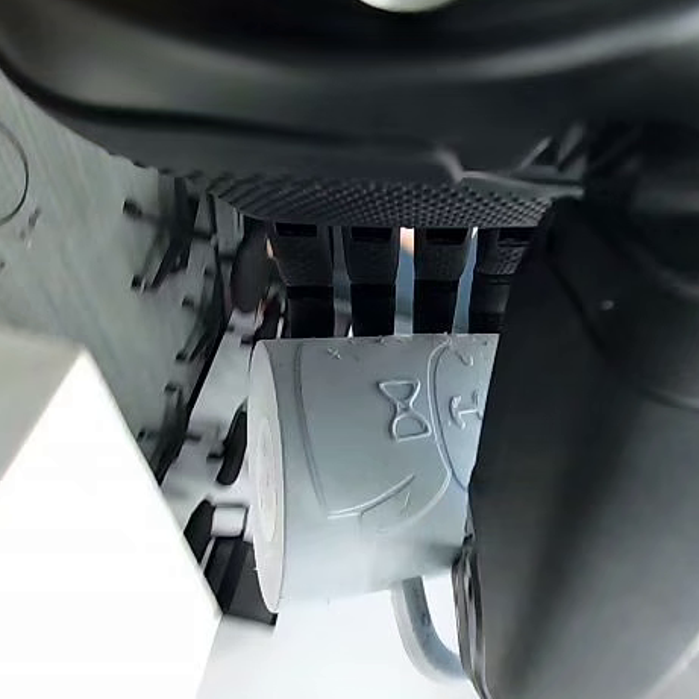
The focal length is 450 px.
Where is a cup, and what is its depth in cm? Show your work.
Pixel: (357, 487)
Opposite edges: (370, 338), (370, 592)
Size in the image = 592 - 338 = 254 px
Physical size ≈ 6.1 cm
Depth = focal length * physical size / size in the image = 450 * 6.1 / 254 = 10.8 cm
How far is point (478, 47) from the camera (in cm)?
4.2
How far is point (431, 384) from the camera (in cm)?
11.3
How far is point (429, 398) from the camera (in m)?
0.111
